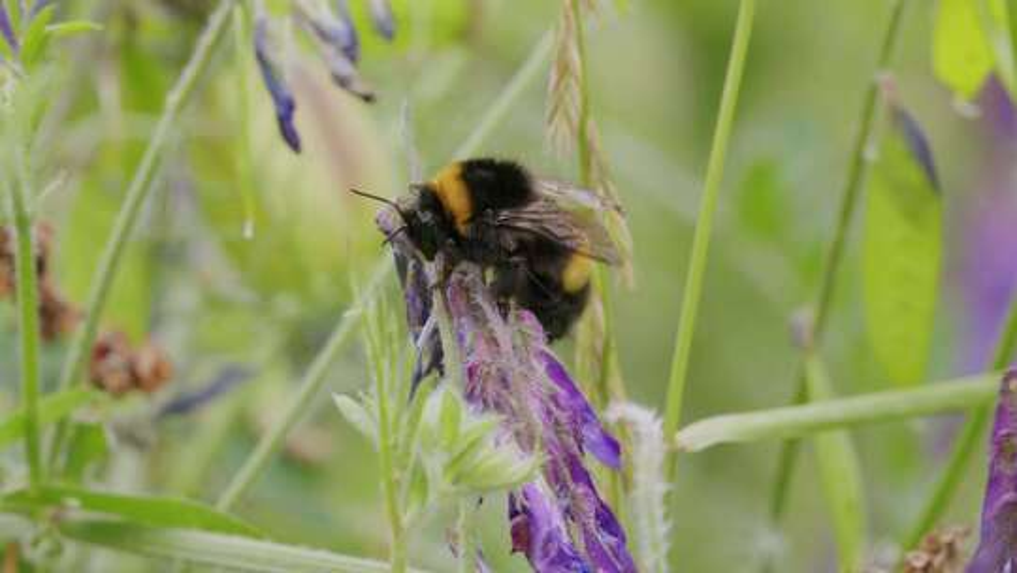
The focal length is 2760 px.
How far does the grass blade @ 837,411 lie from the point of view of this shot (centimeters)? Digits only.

21.1

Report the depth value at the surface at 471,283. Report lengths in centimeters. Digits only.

19.4

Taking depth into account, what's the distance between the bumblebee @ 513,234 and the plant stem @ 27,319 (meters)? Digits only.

0.039

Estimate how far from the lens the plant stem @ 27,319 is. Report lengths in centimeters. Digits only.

19.7

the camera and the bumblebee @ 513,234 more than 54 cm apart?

no

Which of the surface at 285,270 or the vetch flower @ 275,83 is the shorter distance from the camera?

vetch flower @ 275,83

